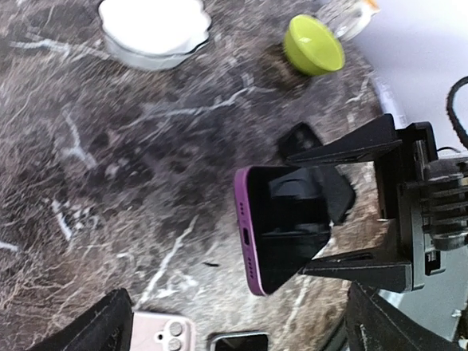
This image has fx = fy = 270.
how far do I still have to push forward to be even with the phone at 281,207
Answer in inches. 3.1 in
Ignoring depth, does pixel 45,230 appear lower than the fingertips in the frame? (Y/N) N
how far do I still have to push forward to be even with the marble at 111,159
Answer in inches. 6.7 in
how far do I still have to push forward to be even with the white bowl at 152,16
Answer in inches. 12.0 in
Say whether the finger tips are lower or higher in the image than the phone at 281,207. lower
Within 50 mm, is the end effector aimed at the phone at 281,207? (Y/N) Y
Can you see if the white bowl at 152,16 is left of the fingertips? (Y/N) Y
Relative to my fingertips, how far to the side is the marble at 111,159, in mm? left by 125 mm
